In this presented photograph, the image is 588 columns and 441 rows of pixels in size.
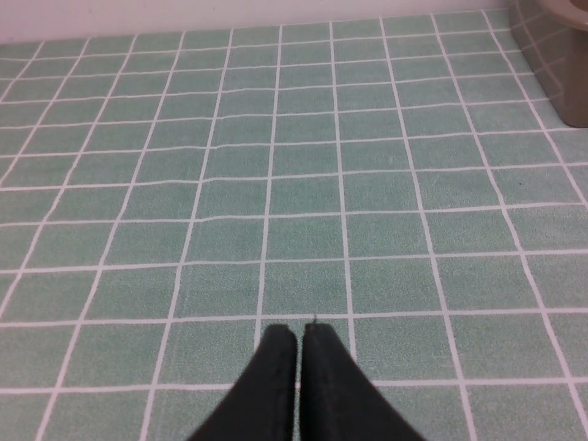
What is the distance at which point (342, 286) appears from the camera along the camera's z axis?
30.1 cm

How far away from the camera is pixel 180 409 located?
257 mm

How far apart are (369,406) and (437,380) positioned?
0.604 feet

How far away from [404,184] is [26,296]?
238 millimetres

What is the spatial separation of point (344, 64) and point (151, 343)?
309 millimetres

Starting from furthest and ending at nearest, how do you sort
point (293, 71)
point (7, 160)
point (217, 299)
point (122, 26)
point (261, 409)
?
point (122, 26), point (293, 71), point (7, 160), point (217, 299), point (261, 409)

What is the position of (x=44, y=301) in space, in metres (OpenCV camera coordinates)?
(-0.140, 0.045, 0.309)

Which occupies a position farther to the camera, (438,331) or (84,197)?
(84,197)

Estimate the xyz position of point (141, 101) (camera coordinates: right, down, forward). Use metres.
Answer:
(-0.129, -0.100, 0.467)

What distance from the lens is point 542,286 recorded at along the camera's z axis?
29.2 centimetres

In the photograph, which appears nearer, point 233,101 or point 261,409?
point 261,409

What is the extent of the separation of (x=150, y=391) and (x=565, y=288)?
216 millimetres

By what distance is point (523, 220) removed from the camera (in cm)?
32.9

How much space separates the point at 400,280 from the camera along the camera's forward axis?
0.986 ft

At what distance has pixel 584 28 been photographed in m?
0.32

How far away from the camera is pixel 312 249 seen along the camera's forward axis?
324 millimetres

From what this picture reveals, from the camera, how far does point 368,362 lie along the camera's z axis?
0.26 meters

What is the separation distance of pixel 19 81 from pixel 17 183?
0.16 metres

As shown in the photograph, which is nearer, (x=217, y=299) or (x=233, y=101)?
(x=217, y=299)

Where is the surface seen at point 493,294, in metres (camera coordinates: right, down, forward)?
(0.104, 0.039, 0.290)

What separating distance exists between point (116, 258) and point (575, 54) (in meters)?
0.31

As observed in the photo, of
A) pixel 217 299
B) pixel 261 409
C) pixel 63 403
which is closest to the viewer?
pixel 261 409

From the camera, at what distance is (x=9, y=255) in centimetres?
33.7
